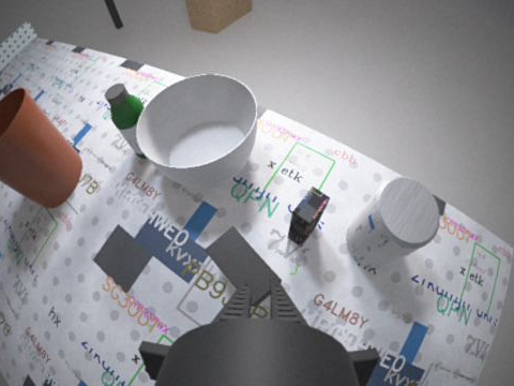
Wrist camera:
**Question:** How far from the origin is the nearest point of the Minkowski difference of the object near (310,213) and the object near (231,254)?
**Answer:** 0.048 m

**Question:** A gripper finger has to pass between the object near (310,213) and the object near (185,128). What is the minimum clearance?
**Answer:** 0.090 m

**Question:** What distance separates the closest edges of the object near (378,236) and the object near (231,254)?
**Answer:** 0.095 m

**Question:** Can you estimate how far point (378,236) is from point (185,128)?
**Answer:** 0.320 m

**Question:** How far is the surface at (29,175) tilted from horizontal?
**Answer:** 88 degrees

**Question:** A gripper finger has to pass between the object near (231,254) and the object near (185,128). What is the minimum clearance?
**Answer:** 0.068 m

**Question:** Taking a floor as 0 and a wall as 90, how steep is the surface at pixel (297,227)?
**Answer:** 90 degrees

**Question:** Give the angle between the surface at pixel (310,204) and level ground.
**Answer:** 0 degrees

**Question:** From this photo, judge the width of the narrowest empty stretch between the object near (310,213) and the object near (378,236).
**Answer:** 0.040 m

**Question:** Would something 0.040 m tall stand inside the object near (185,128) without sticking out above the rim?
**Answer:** Yes

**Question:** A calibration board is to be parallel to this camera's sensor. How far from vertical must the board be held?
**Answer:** 64 degrees

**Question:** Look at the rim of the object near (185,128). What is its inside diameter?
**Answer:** 0.153 m

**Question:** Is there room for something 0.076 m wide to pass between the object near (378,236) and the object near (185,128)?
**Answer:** Yes

